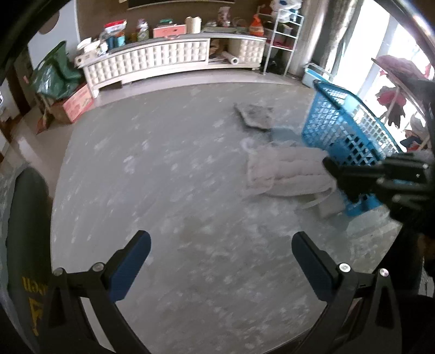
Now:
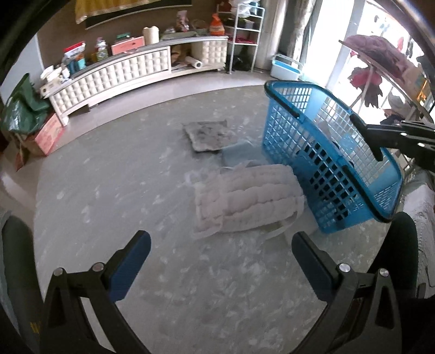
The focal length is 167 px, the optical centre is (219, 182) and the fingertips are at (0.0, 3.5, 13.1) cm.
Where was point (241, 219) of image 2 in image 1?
[286, 185]
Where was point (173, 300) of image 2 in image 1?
[214, 255]
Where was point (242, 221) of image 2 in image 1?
[287, 187]
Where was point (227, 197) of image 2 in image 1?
[277, 164]
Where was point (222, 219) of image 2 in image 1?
[272, 181]
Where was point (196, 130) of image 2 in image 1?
[248, 110]
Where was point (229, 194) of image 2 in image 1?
[279, 162]
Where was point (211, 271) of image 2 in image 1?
[255, 229]
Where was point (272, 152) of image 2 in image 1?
[310, 140]
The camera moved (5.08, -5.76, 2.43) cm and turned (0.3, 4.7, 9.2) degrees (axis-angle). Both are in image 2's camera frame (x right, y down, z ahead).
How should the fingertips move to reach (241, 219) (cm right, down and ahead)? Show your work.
Match in image 1: (286, 185)
Lens distortion: small
Without the rotation = (286, 185) rotated by (-0.3, -4.7, -9.2) degrees = (270, 176)
Shift in y = 176 − 219 = -43 px
Pixels from centre = 176 − 182 = -6 px
Depth = (focal length × move down − pixels from centre × move ahead) / shift = (167 × (-5.76) − (-6) × 2.43) / (-43) = (-961.92 − (-14.58)) / (-43) = -947.34 / (-43) = 22.0 cm
Right of the camera = (x − centre x) × depth / focal length = (241 − 219) × 22.0 / 167 = 2.9 cm
Down from the camera = (y − centre y) × depth / focal length = (219 − 182) × 22.0 / 167 = 4.9 cm
Offset = (right, down, depth) − fingertips = (2.9, 4.9, 22.0) − (0.0, 3.5, 13.1) = (2.9, 1.4, 8.9) cm
Would closing now pinch that exact spot? no
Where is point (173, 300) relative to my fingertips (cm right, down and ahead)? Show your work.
Match in image 1: (214, 255)
Lens distortion: too large to triangulate
Depth by eye ≈ 16.5 cm
Right of the camera ≈ -5.8 cm
Down from the camera ≈ 14.9 cm
Offset = (right, down, depth) − fingertips = (-5.8, 14.9, 16.5) − (0.0, 3.5, 13.1) = (-5.8, 11.4, 3.4) cm
Would closing now pinch that exact spot? no
